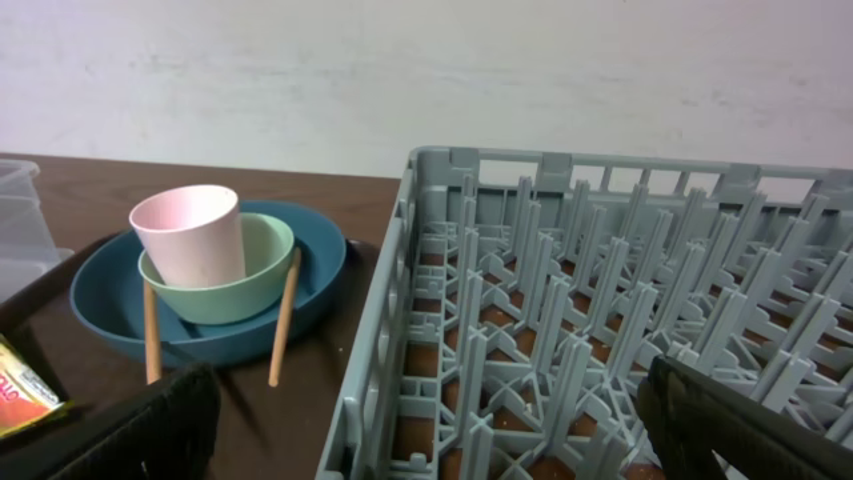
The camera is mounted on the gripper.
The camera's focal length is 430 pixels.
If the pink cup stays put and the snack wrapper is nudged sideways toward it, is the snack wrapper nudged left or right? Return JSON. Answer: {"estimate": "right"}
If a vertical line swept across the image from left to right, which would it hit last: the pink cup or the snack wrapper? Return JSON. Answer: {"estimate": "the pink cup"}
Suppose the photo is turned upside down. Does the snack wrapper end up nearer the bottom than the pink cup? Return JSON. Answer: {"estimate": "no"}
